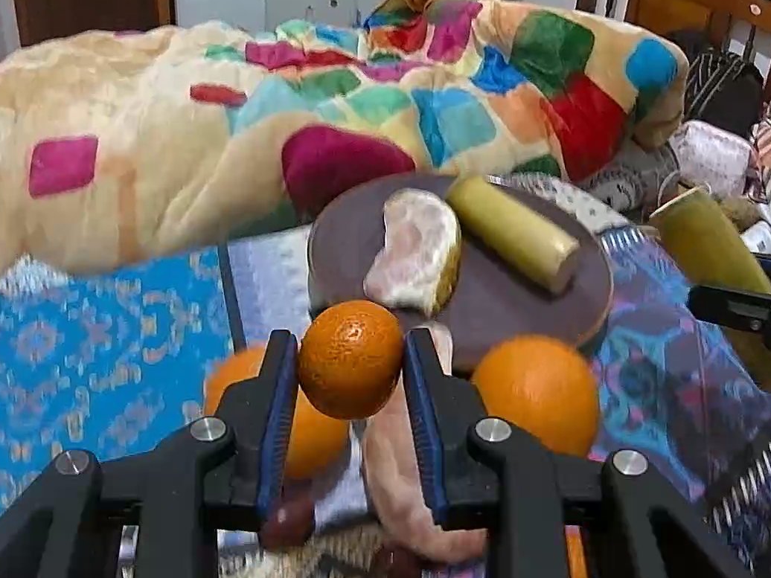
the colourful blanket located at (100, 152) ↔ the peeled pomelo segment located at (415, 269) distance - 40.2 centimetres
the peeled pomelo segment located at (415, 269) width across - 4.9 centimetres
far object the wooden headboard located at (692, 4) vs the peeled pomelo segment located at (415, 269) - the wooden headboard
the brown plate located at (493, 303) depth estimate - 26.4 centimetres
